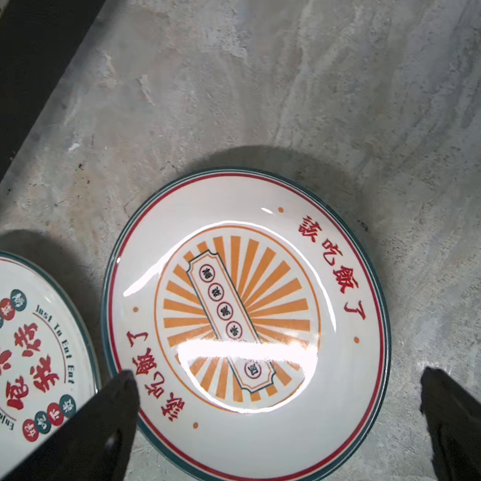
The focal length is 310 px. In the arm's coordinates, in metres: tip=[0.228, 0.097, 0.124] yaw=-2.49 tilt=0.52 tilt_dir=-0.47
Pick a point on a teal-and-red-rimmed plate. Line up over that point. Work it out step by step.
Teal-and-red-rimmed plate: at (245, 320)
Spot straight below the gripper: (317, 292)
Offset right in the image ≈ -0.051 m
Offset up in the image ≈ -0.023 m
Image right, in the arm's axes = (cos(yaw), sin(yaw)) = (cos(-2.49), sin(-2.49)) = (-0.795, -0.606)
Image up, in the arm's axes = (-sin(yaw), cos(yaw)) = (0.606, -0.795)
Move = offset right * image right + offset up * image up = -0.051 * (-0.795, -0.606) + (-0.023) * (0.606, -0.795) = (0.027, 0.049) m
Goal = tip + move = (0.228, 0.097) + (0.027, 0.049) = (0.255, 0.146) m
Length of the move = sqrt(0.027^2 + 0.049^2) = 0.056 m
Lined up already (within 0.02 m)? 0.056 >= 0.02, so no
